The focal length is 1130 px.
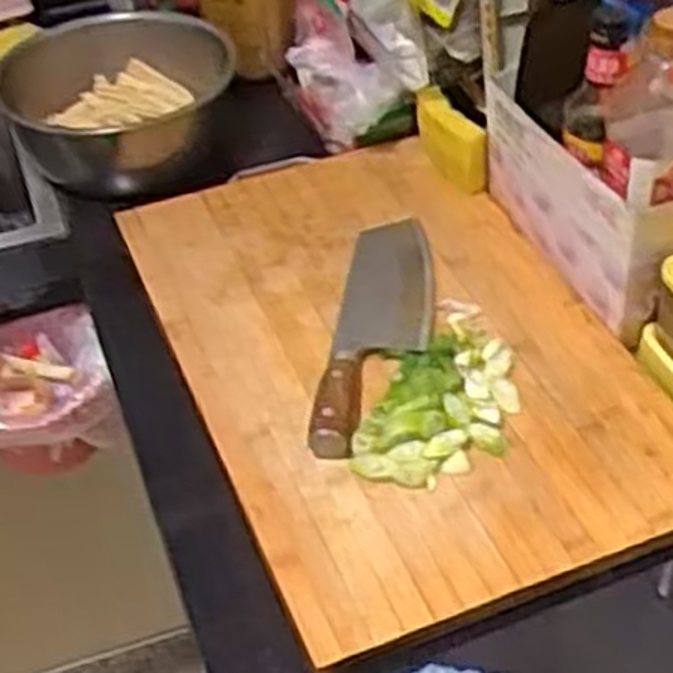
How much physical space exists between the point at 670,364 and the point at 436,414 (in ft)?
0.637

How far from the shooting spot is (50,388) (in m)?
1.028

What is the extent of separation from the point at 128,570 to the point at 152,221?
0.463 meters

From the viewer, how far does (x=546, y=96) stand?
956 millimetres

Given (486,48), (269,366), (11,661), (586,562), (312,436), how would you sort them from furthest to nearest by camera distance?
1. (11,661)
2. (486,48)
3. (269,366)
4. (312,436)
5. (586,562)

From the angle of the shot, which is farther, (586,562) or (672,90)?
(672,90)

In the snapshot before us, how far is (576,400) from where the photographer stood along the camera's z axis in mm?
854

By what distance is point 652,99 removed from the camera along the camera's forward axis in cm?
84.4

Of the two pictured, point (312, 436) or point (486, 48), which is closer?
point (312, 436)

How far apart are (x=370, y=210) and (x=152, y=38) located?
31.3cm

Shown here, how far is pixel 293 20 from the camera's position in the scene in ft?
3.732

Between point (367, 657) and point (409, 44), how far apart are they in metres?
0.553

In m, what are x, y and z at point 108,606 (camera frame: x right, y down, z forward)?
(-0.270, 0.320, 1.338)

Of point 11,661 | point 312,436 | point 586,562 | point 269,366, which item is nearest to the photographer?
point 586,562

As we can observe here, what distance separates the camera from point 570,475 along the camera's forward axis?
2.601 feet

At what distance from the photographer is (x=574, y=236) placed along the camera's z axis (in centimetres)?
91.3

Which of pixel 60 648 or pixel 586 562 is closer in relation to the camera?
pixel 586 562

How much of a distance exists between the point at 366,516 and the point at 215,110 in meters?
0.475

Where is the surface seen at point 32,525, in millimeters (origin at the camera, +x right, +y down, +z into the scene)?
(-337, 210, 1256)

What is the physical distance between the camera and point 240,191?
1.066 metres

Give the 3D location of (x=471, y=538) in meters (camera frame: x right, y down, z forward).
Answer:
(0.092, 0.138, 0.762)

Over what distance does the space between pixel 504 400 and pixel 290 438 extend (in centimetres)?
16.2

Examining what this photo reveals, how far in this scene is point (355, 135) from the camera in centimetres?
107.9
